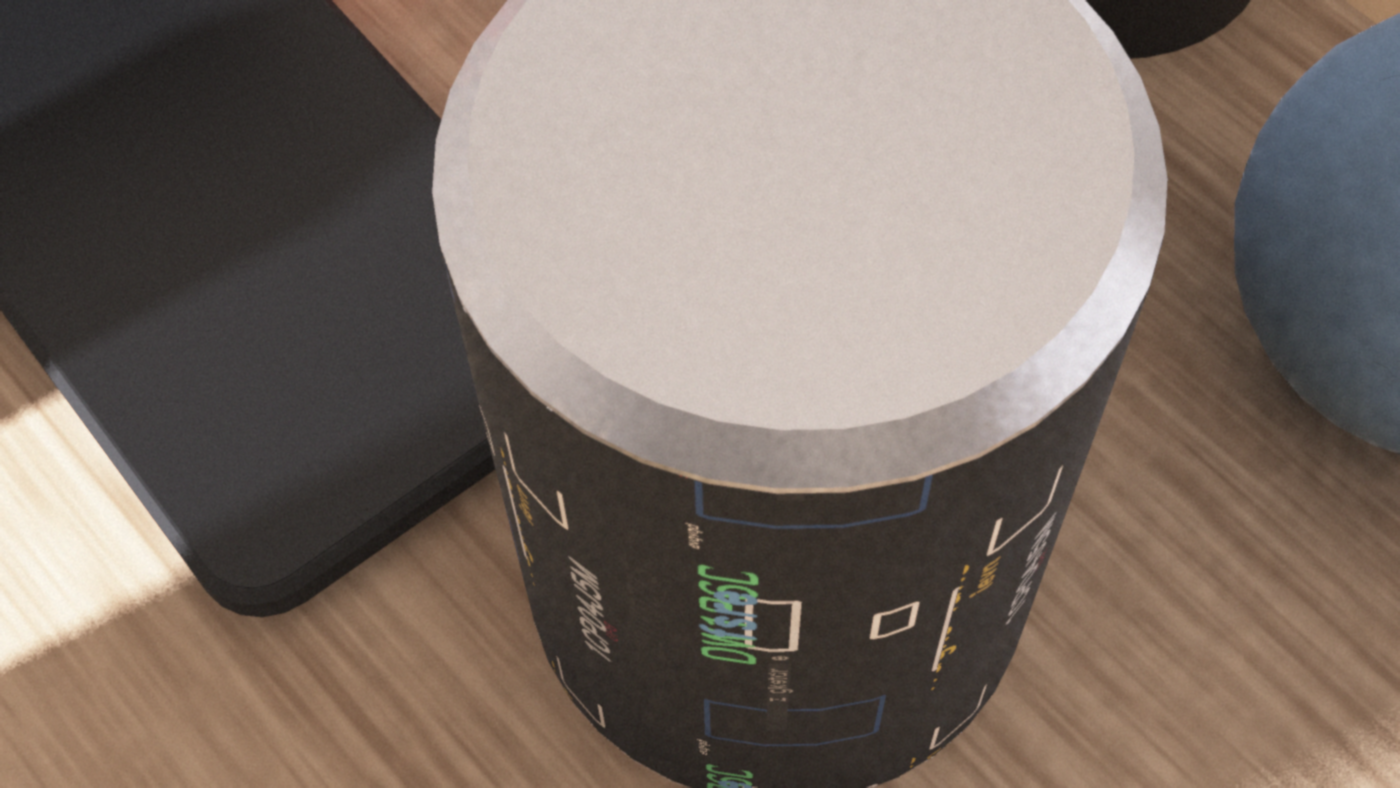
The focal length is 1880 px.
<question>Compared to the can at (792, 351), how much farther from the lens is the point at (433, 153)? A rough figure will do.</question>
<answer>0.14m</answer>
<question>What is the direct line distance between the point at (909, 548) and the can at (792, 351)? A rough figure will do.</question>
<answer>0.03m</answer>
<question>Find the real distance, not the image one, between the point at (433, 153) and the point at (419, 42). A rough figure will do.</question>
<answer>0.03m</answer>
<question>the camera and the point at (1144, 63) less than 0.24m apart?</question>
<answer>no</answer>
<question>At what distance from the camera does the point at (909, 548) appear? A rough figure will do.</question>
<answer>0.19m</answer>
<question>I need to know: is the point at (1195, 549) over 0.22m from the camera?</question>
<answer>yes</answer>
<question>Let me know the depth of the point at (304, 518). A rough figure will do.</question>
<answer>0.28m</answer>
